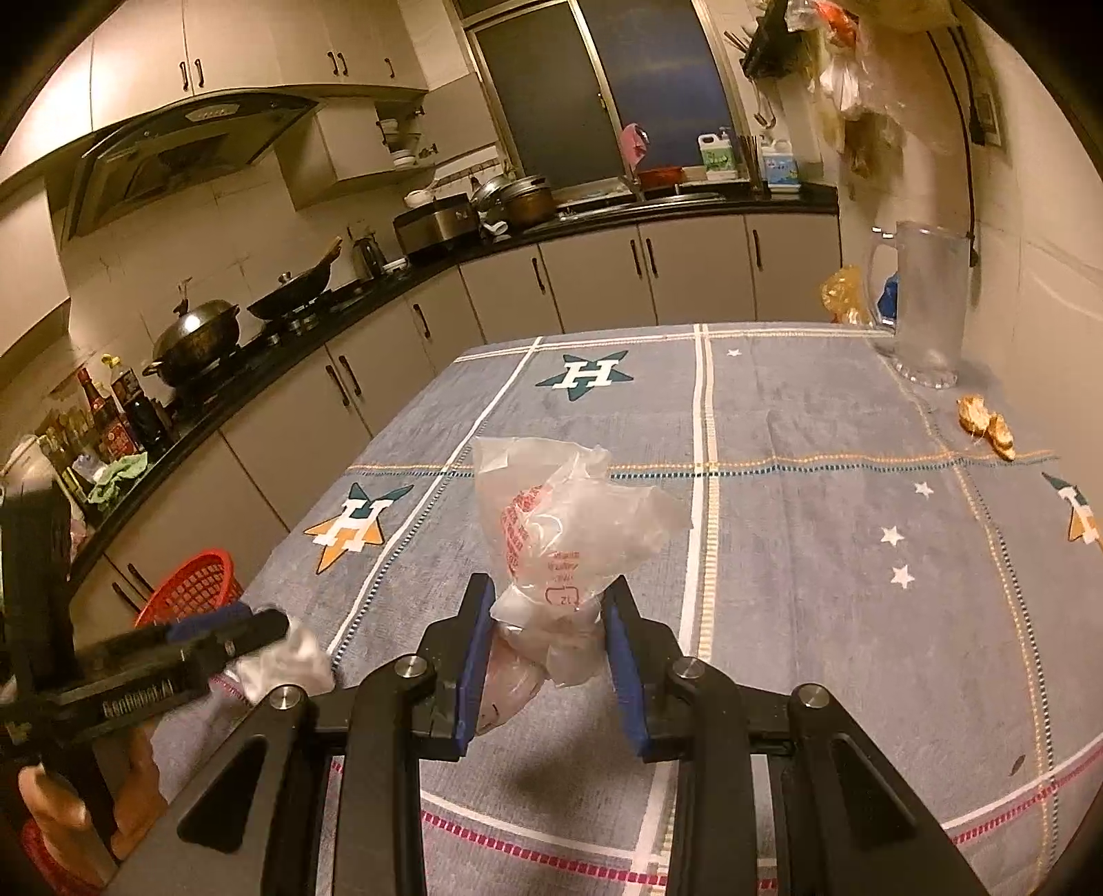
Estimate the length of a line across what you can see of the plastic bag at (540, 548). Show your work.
Physical size ≈ 5.6 cm
Opposite edges: (497, 622), (600, 448)
Size in the image = sqrt((600 - 497)^2 + (622 - 448)^2) = 202 px
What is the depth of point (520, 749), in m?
0.16
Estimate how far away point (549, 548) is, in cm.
10.4
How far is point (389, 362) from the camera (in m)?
1.24
